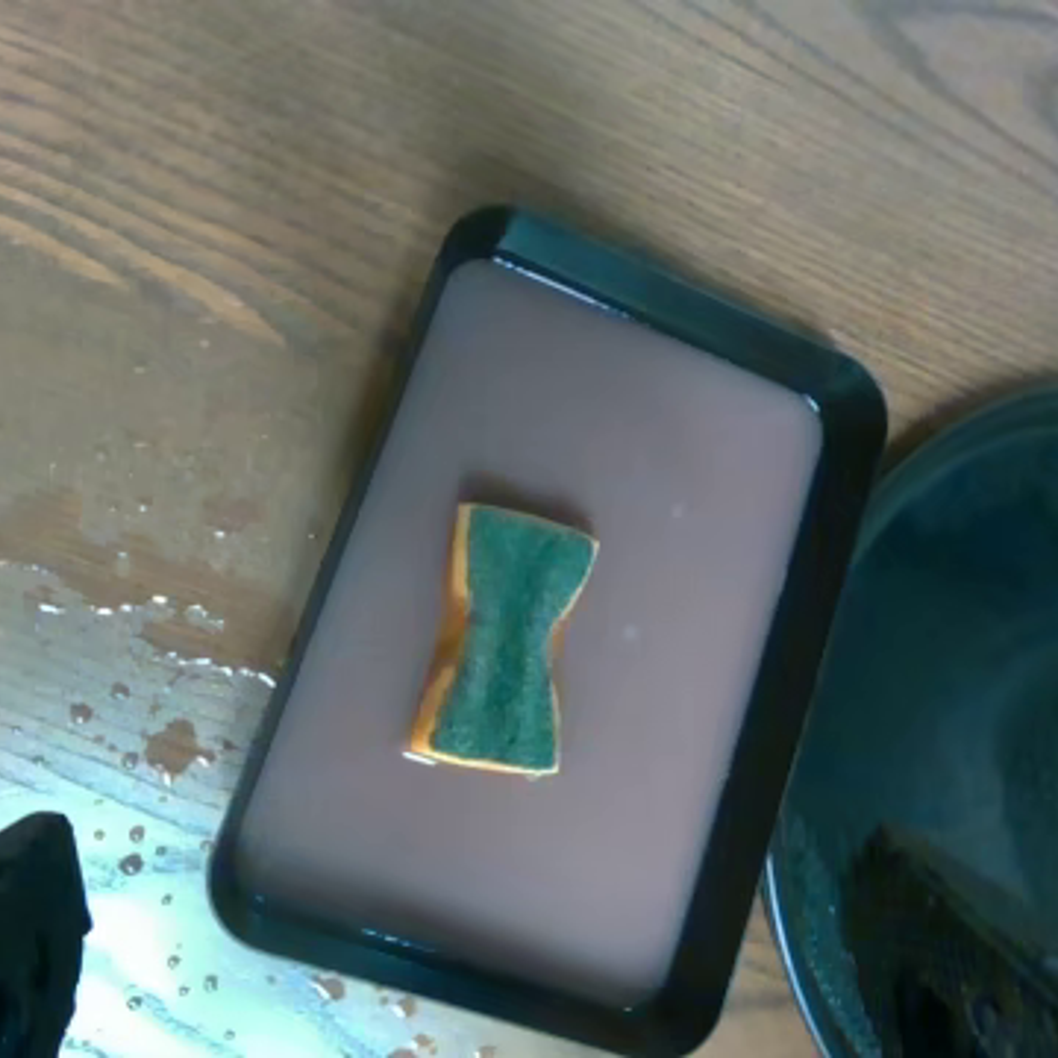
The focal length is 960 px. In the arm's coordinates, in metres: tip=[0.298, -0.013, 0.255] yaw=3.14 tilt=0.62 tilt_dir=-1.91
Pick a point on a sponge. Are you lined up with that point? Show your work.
Sponge: at (521, 556)
Where the gripper would land if it went straight down: (295, 705)
Offset right in the picture: about 0.078 m
Offset up in the picture: about 0.055 m
Picture right, in the arm's axes = (cos(yaw), sin(yaw)) = (cos(3.14), sin(3.14)) = (-1.000, 0.002)
Picture up, in the arm's axes = (-sin(yaw), cos(yaw)) = (-0.002, -1.000)
Move = offset right * picture right + offset up * picture up = 0.078 * (-1.000, 0.002) + 0.055 * (-0.002, -1.000) = (-0.078, -0.055) m
Target = tip + move = (0.298, -0.013) + (-0.078, -0.055) = (0.220, -0.068) m
Length of the move = sqrt((-0.078)^2 + (-0.055)^2) = 0.095 m
Lined up (within 0.02 m)? 0.095 >= 0.02, so no
